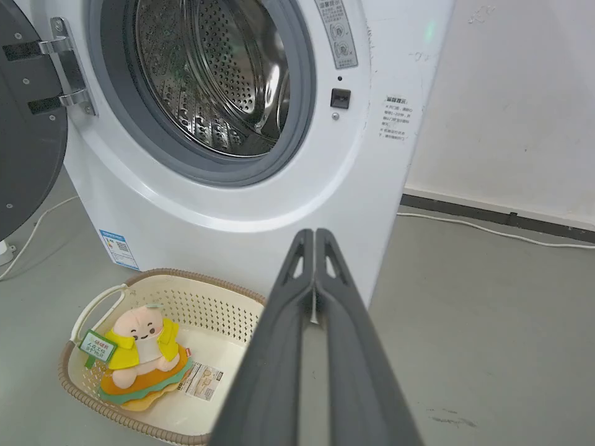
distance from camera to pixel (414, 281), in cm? About 75.7 cm
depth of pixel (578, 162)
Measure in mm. About 746 mm
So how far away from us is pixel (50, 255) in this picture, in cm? About 81.0 cm
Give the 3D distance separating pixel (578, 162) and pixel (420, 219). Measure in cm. About 42.4 cm
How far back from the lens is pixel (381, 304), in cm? About 70.2 cm
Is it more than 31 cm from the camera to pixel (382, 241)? Yes
